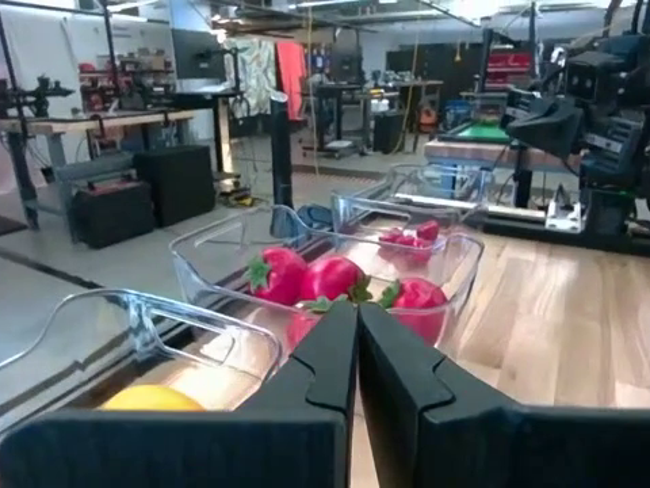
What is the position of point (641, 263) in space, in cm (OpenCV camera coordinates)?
(43.7, 2.7, 60.6)

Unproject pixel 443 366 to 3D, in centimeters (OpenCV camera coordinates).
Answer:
(1.9, 2.0, 7.1)

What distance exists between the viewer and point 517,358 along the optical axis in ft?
1.329

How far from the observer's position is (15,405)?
1.062 ft

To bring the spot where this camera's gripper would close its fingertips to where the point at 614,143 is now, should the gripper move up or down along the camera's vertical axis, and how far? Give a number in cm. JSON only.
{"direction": "up", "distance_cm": 13.1}

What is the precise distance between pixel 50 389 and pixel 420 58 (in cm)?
470.0

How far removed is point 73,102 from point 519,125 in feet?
13.488

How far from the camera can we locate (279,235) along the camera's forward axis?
0.513 meters

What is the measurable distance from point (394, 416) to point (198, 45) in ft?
14.701

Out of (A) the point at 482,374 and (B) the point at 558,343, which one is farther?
(B) the point at 558,343

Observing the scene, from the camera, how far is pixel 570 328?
45.2cm

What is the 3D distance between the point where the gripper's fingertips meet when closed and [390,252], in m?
0.530

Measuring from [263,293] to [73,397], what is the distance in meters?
0.194

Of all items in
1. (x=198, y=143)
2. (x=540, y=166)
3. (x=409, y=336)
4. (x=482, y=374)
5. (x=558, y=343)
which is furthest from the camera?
(x=198, y=143)

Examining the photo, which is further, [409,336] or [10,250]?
[10,250]

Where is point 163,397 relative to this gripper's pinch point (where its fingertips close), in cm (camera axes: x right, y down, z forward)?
(-11.3, 8.0, 17.1)

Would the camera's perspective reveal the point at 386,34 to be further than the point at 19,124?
Yes

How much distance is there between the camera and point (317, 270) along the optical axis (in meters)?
0.439

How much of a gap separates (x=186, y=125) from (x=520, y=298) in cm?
416.5

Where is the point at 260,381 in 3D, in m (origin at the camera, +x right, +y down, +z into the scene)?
(-0.055, 0.118, 0.375)

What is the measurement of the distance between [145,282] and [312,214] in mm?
2172

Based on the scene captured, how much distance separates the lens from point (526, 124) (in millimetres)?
510

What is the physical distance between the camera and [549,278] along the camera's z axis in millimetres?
566

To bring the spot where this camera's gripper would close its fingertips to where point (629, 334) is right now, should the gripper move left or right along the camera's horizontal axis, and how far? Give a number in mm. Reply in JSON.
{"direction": "right", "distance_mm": 297}

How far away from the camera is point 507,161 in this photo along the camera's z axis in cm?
164.2

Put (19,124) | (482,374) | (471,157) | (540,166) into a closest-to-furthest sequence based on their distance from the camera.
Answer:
(482,374), (540,166), (471,157), (19,124)

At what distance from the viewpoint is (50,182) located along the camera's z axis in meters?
3.704
